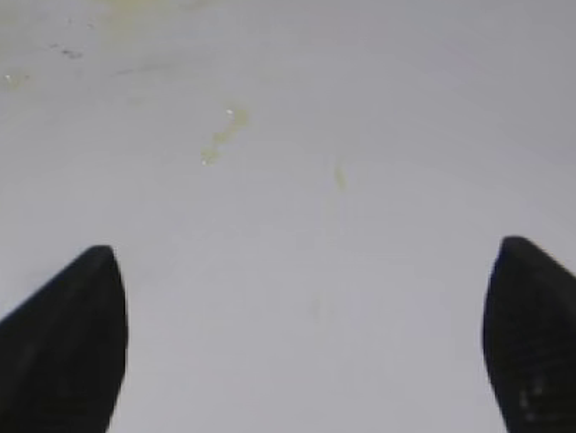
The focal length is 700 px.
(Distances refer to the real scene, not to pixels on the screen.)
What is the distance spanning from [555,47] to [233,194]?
0.761ft

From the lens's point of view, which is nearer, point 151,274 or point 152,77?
point 151,274

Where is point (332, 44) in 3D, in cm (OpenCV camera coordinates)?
(2.8, -11.0, 44.0)

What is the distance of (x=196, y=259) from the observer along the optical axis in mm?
356

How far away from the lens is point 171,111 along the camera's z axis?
40.8 cm

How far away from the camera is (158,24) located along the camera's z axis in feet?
1.474

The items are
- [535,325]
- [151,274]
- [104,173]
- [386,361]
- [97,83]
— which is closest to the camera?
[535,325]

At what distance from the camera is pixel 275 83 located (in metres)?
0.421

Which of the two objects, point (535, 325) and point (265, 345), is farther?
point (265, 345)

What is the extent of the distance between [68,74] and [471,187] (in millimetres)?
248

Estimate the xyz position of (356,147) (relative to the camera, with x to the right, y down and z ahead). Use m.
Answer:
(0.039, -0.039, 0.394)

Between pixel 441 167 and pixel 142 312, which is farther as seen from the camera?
pixel 441 167

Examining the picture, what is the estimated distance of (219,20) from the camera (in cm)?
45.2

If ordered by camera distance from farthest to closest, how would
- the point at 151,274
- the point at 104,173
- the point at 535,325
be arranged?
the point at 104,173 → the point at 151,274 → the point at 535,325

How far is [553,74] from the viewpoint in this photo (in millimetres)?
425

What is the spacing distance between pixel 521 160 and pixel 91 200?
0.237 metres

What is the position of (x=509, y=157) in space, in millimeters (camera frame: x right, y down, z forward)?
(126, -33, 391)

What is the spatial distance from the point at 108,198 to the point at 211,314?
0.088 m

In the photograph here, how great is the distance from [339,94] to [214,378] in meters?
0.183

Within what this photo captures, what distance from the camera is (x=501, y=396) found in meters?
0.117

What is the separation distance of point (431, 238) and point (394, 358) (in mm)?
68

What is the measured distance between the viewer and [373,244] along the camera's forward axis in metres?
0.361

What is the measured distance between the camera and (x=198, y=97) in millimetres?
415
